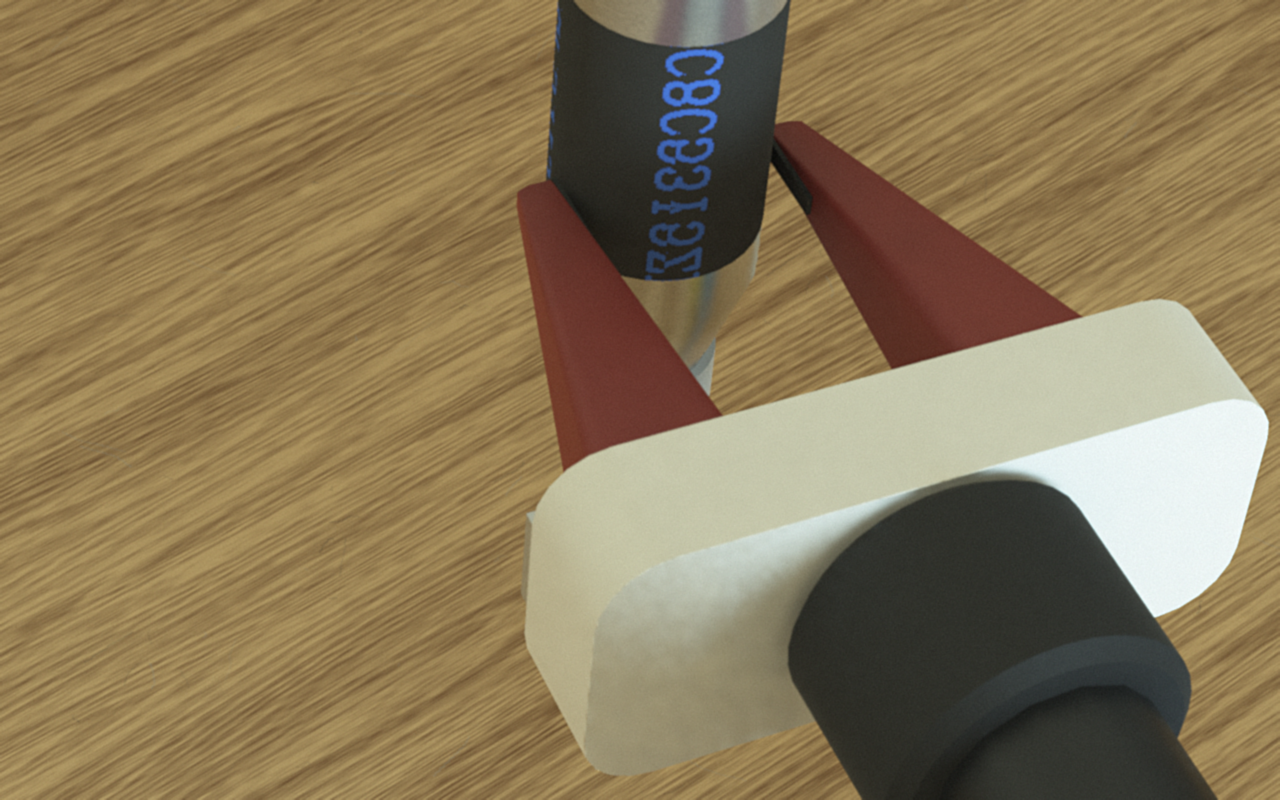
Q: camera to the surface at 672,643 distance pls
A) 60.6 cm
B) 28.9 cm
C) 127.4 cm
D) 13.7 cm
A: A)
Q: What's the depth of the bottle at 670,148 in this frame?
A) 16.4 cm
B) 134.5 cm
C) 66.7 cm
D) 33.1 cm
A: C)
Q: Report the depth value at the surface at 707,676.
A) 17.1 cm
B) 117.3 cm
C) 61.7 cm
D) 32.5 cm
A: C)
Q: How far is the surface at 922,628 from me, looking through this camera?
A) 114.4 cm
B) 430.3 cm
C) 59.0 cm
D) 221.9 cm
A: C)
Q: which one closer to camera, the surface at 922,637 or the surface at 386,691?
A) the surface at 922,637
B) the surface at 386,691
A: A)
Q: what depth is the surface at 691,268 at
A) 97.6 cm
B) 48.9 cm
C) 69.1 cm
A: C)
